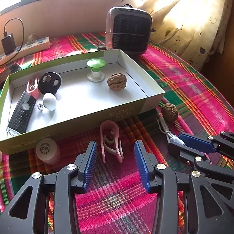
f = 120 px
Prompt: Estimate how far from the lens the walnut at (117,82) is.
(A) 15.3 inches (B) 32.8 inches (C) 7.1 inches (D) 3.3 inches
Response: C

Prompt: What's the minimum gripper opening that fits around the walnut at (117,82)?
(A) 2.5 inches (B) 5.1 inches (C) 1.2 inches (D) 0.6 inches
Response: C

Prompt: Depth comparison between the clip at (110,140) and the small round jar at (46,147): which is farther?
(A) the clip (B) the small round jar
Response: A

